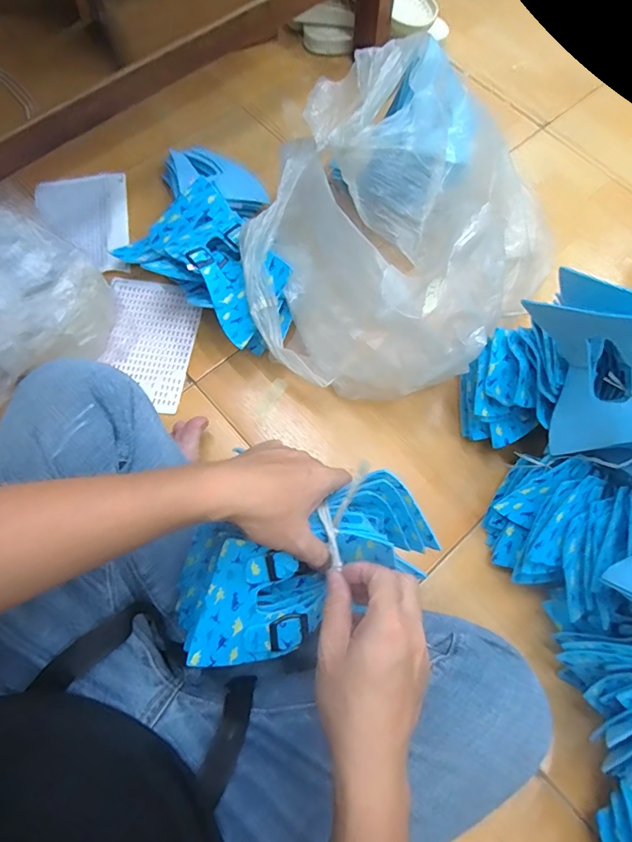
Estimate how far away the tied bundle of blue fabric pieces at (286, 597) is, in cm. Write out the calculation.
Opposite edges: (173, 614), (433, 532)
Actual span ≈ 23.6 cm
Span in the image = √((433 - 173)² + (614 - 532)²) = 273 px
Focal length ≈ 450 px
Depth = focal length × actual span / span in the image = 450 × 23.6 / 273 = 38.9 cm
